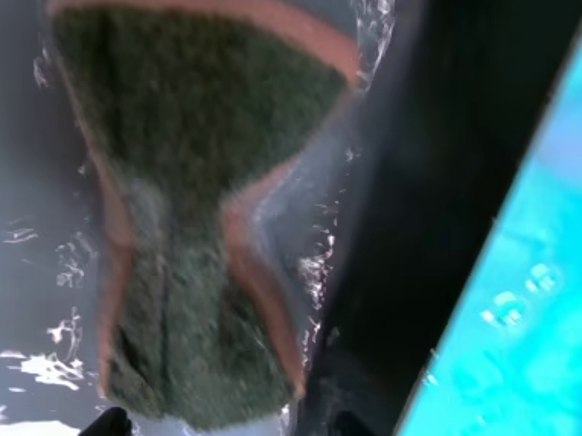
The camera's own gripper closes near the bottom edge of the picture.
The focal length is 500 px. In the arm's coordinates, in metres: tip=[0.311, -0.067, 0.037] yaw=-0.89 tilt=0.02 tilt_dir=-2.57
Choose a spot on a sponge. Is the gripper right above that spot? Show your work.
Sponge: at (209, 73)
Going straight down, the gripper lands at: (227, 322)
Gap right in the picture ≈ -0.004 m
Gap up in the picture ≈ 0.061 m
Picture right, in the arm's axes = (cos(yaw), sin(yaw)) = (cos(-0.89), sin(-0.89)) = (0.629, -0.777)
Picture up, in the arm's axes = (-sin(yaw), cos(yaw)) = (0.777, 0.629)
Move = gap right × picture right + gap up × picture up = -0.004 × (0.629, -0.777) + 0.061 × (0.777, 0.629) = (0.045, 0.041) m
New position = tip + move = (0.311, -0.067) + (0.045, 0.041) = (0.356, -0.026) m
Length of the move = √(0.045² + 0.041²) = 0.061 m
Lined up (within 0.02 m)? 0.061 ≥ 0.02, so no
